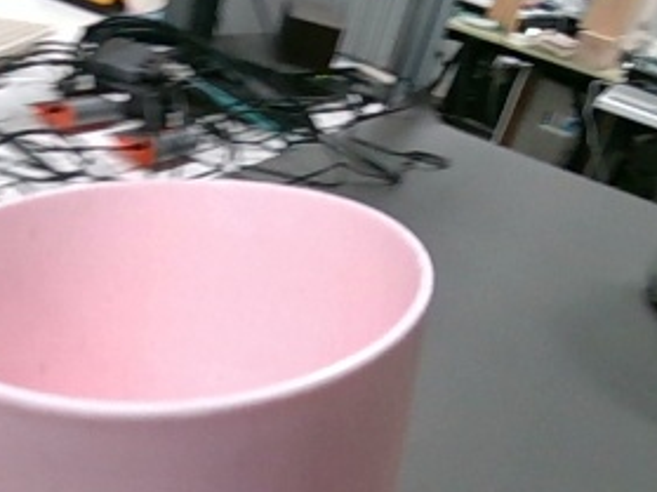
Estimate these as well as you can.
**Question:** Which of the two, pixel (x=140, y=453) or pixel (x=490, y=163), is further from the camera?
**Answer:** pixel (x=490, y=163)

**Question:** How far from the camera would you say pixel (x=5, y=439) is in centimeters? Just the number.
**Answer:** 8.6

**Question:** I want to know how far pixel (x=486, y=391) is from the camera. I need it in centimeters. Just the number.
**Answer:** 69.9

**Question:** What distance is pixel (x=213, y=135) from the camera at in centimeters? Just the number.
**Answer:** 107.7

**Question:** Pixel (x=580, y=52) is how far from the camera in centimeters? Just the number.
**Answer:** 283.7

